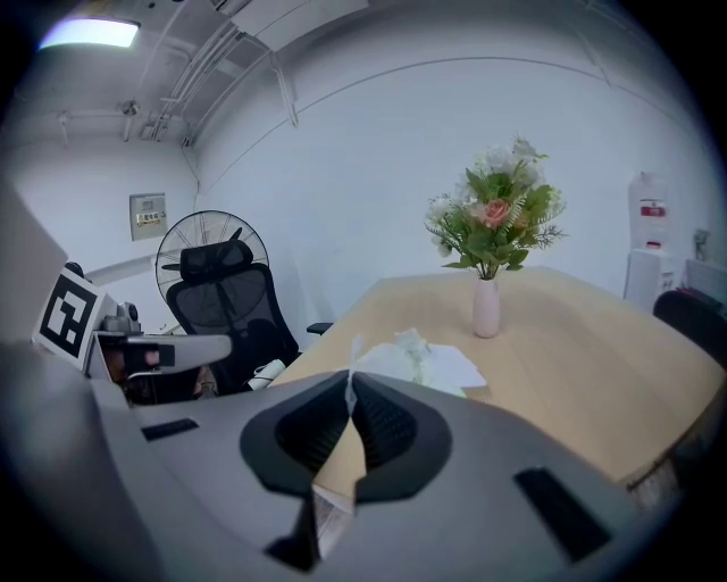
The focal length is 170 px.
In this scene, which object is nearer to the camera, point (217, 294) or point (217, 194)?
point (217, 294)

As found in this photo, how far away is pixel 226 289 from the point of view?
2.257 feet

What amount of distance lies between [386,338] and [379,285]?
0.519 metres

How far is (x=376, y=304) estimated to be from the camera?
0.643 metres

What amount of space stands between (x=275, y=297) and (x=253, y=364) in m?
0.361

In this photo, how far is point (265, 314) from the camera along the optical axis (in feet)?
2.660

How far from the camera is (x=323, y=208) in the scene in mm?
1066

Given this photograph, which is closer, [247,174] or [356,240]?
[356,240]

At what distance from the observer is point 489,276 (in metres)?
0.280

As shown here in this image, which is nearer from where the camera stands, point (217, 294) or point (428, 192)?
point (217, 294)

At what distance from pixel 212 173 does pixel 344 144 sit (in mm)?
1738

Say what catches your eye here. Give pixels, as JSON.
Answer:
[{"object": "pack", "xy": [415, 362]}]

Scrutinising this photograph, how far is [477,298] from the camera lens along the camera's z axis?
30.3cm

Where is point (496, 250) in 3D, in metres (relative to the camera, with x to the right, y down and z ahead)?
(0.232, -0.066, 0.232)

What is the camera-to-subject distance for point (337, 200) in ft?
3.324

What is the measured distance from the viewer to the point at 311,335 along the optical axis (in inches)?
57.76

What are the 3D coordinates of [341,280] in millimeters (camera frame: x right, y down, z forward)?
(-104, -71, 1177)

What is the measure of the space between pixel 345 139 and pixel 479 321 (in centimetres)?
120.0
